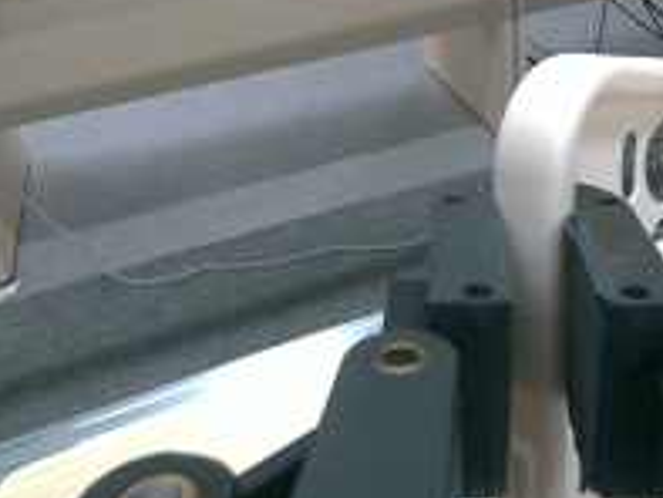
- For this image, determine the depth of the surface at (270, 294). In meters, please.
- 1.563m.
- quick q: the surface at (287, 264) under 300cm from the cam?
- Yes.
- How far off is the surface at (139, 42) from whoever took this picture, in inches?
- 58.9in.
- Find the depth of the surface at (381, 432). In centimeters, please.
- 6.3cm.
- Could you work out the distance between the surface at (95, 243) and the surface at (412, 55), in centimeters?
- 117.1cm.
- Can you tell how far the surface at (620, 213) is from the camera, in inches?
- 3.8in.
